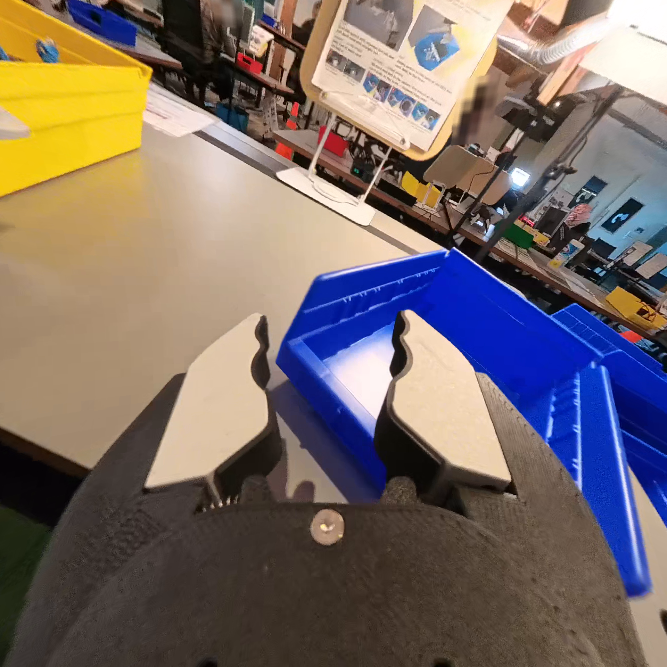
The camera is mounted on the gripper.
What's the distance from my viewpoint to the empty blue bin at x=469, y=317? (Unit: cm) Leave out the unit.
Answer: 38.8
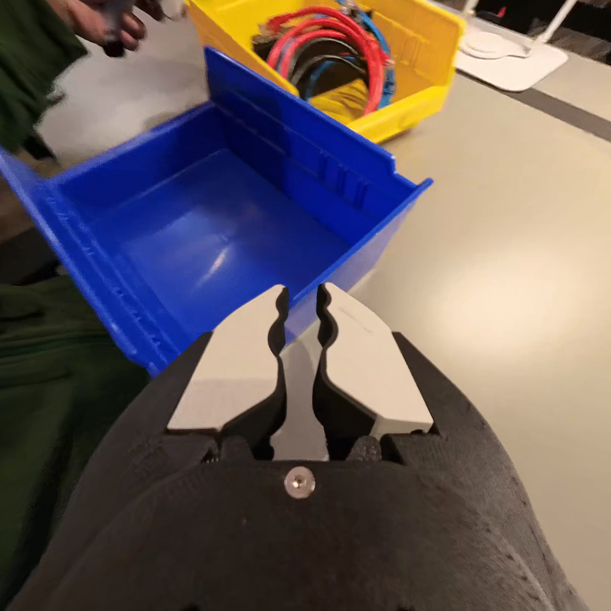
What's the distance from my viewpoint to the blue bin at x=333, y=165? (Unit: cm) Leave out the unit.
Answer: 22.4
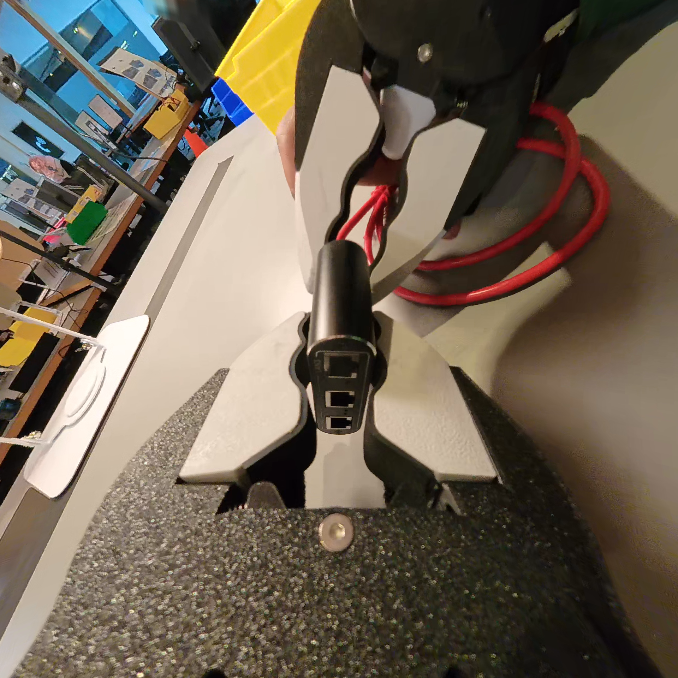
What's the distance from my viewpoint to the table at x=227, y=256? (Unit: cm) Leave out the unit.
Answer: 34.9
